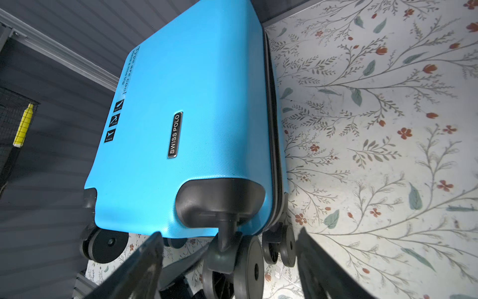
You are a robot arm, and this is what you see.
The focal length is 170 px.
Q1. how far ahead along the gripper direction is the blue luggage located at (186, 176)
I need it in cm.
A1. About 7.9 centimetres along the axis.

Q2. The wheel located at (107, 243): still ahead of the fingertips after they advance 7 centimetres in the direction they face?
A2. Yes

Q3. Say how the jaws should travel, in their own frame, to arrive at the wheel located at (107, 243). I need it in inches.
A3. The gripper should go 7.9 inches to the left, 6.8 inches down and 4.7 inches forward.

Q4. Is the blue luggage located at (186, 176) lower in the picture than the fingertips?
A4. No.

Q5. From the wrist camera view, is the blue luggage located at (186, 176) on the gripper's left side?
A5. Yes

